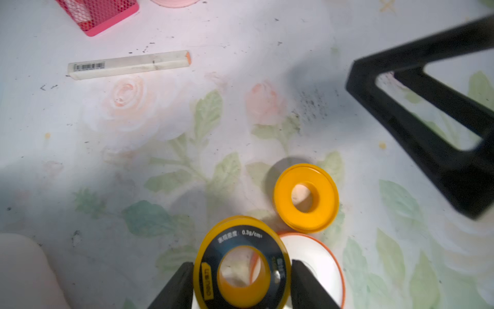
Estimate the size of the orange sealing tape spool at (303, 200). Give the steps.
Actual span ≈ 5.4 cm
Opposite edges: (283, 221), (329, 175)
Apparent span = sqrt((329 - 283)^2 + (221 - 175)^2) = 65 px
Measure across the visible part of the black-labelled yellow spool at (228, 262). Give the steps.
Actual span ≈ 4.7 cm
Opposite edges: (195, 262), (289, 262)
Apparent span = 289 - 195 = 94 px
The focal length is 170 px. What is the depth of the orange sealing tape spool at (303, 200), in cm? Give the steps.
Distance from the camera = focal length * actual span / apparent span = 170 * 5.4 / 65 = 14.1 cm
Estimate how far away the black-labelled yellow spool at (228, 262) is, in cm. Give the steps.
Distance from the camera = focal length * actual span / apparent span = 170 * 4.7 / 94 = 8.5 cm
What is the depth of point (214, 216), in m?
0.160
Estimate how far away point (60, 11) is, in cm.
19.9
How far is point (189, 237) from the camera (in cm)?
15.6
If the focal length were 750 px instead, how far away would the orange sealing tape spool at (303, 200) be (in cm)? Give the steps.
Distance from the camera = focal length * actual span / apparent span = 750 * 5.4 / 65 = 62.3 cm
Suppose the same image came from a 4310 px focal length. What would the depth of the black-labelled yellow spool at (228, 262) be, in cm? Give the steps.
Distance from the camera = focal length * actual span / apparent span = 4310 * 4.7 / 94 = 215.5 cm
